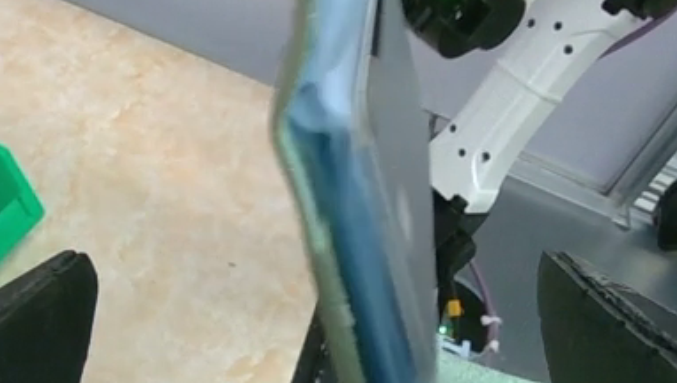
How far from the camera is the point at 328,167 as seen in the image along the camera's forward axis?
9.6 centimetres

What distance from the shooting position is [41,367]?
11.8 centimetres

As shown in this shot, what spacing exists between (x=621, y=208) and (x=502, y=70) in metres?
0.44

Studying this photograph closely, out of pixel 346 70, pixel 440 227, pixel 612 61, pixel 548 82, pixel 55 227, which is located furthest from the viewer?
pixel 612 61

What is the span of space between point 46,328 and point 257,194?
0.66 m

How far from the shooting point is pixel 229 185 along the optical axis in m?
0.77

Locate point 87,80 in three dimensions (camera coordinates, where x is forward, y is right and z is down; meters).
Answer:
(0.810, -0.269, -0.119)

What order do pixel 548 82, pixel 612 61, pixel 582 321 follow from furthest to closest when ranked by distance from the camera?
pixel 612 61 > pixel 548 82 > pixel 582 321

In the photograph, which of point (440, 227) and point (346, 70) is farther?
point (440, 227)

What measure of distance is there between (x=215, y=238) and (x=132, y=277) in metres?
0.09

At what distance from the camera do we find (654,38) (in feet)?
2.75

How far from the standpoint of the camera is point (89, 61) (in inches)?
32.94

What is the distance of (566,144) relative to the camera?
947 millimetres

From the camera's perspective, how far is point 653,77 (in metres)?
0.87

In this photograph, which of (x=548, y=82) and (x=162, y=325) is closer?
(x=548, y=82)

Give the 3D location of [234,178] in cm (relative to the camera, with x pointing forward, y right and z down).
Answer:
(78.1, -10.6, -1.4)

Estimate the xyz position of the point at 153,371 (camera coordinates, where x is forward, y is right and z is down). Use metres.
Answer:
(0.600, -0.145, 0.141)

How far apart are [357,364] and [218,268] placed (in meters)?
0.60

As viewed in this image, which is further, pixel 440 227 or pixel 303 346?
pixel 303 346

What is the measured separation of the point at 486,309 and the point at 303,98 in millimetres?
690

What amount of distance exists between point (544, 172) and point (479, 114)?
14.82 inches

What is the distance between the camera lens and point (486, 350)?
28.51 inches

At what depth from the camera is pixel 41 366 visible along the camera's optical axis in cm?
11.8
